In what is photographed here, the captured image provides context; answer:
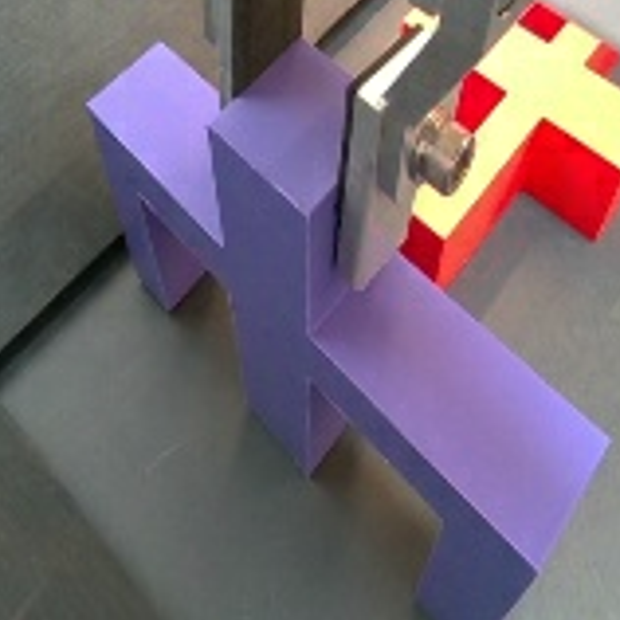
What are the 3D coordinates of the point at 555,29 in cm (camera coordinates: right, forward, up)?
(11.7, 30.1, 10.1)

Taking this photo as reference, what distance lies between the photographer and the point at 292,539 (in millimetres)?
198

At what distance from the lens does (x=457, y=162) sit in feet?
0.390

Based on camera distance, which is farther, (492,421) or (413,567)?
(413,567)

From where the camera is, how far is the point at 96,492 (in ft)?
0.670

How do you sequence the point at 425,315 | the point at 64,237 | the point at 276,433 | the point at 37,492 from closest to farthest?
the point at 425,315
the point at 37,492
the point at 276,433
the point at 64,237

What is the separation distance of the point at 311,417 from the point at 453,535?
2.01 inches

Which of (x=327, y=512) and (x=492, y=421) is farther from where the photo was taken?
(x=327, y=512)

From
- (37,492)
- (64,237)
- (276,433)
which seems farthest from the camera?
(64,237)

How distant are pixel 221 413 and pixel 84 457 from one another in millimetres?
49

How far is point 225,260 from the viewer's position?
17.7 cm

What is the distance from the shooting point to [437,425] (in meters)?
0.151

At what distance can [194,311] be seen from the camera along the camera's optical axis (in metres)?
0.236

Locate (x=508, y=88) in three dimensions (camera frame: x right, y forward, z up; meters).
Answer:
(0.077, 0.245, 0.065)

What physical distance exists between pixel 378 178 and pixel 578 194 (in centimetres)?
14.9

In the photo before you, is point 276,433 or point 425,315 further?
point 276,433

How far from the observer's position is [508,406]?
0.504 feet

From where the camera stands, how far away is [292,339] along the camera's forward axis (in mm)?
169

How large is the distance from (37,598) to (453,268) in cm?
16.3

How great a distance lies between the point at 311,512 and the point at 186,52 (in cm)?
15.2

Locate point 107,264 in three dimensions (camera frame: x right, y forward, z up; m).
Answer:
(-0.083, 0.247, 0.014)

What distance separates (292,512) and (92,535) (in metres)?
0.064

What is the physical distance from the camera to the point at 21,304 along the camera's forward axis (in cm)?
22.2
